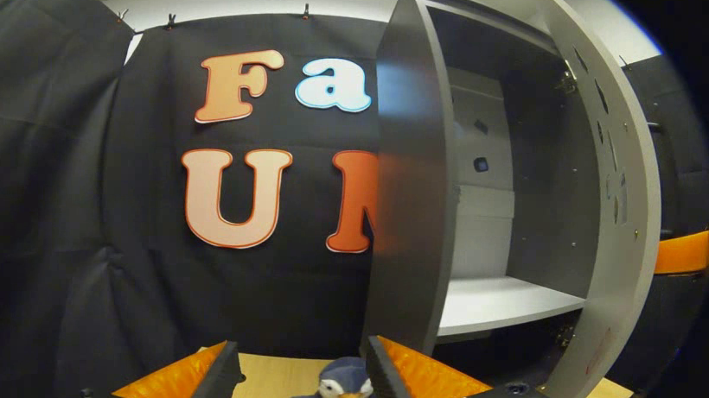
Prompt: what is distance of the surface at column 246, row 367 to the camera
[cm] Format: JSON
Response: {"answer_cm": 52.4}

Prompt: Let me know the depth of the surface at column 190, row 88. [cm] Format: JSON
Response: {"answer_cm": 70.4}

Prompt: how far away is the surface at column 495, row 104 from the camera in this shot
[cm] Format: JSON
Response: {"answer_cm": 64.2}

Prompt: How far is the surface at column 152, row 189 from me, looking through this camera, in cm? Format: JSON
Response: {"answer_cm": 66.1}

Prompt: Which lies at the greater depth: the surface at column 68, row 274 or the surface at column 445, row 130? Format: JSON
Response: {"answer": "surface at column 68, row 274"}

